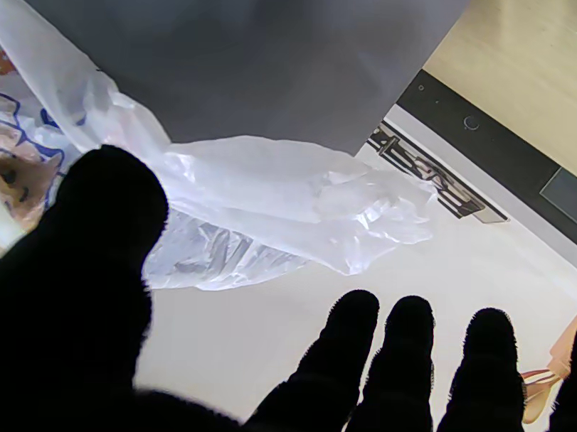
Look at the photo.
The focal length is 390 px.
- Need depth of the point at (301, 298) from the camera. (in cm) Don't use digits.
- Fifty-seven centimetres
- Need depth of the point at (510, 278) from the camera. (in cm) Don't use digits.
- Fifty-one centimetres
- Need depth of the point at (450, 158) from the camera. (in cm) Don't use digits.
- Fifty-six centimetres
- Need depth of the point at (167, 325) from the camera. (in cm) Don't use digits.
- Sixty centimetres
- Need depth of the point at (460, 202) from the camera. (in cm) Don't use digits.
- Fifty-five centimetres
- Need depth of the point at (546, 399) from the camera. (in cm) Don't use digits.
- Forty-eight centimetres
